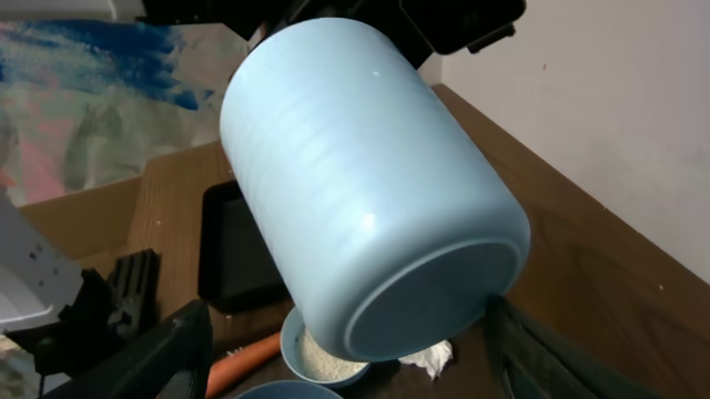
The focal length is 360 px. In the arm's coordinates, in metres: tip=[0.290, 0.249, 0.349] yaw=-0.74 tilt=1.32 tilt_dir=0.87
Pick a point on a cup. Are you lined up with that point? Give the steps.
Cup: at (366, 190)
Spot straight below the gripper: (350, 329)
Error right in the image ≈ 0.008 m
Error up in the image ≈ 0.006 m
Image right, in the arm's axes = (cos(yaw), sin(yaw)) = (cos(-0.74), sin(-0.74)) = (0.738, -0.674)
Image up, in the arm's axes = (-sin(yaw), cos(yaw)) = (0.674, 0.738)
Move = error right × image right + error up × image up = 0.008 × (0.738, -0.674) + 0.006 × (0.674, 0.738) = (0.010, -0.001) m
Goal = tip + move = (0.290, 0.249) + (0.010, -0.001) = (0.300, 0.248) m
Length of the move = √(0.010² + (-0.001)²) = 0.010 m
Lined up (within 0.02 m)? 0.010 < 0.02, so yes
